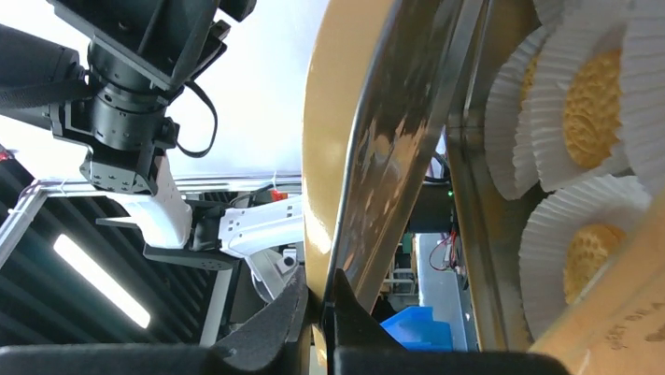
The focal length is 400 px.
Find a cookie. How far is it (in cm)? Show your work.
Position in the image: (591, 122)
Opposite edges: (590, 168), (593, 58)
Size in the image = sqrt((593 - 590)**2 + (168 - 58)**2) = 110 px
Actual size ~ 4.4 cm
Distance = focal length * actual size / size in the image = 400 * 4.4 / 110 = 16.0 cm
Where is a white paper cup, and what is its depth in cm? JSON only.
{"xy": [608, 200], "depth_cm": 15.7}
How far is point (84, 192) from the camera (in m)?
0.99
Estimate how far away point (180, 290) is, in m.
3.70
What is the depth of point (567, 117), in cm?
18.0
